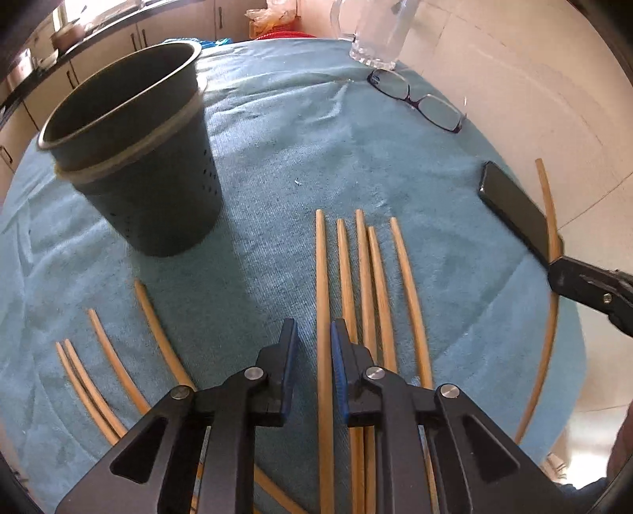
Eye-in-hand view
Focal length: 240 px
Operator: Please give distance of pixel (480, 401) from the blue towel at (277, 158). [centimeters]
Robot: 23.7 cm
Operator: Does the gap between the lens and the blue towel at (277, 158) exceed 40 cm? True or false?
Robot: false
Operator: Quick one: depth of pixel (143, 214)? [centimeters]
Robot: 9.1 cm
Operator: From this vantage point, how far off is pixel (229, 190)? [centimeters]
Robot: 15.5 cm
Operator: Depth of pixel (376, 96) from the viewer? [centimeters]
Robot: 23.3 cm
Operator: Estimate the real-world distance between pixel (143, 214) and pixel (229, 190). [centimeters]
Robot: 7.3 cm
Operator: How far off is pixel (480, 401) from whoever took this picture? [centimeters]
Robot: 12.4 cm
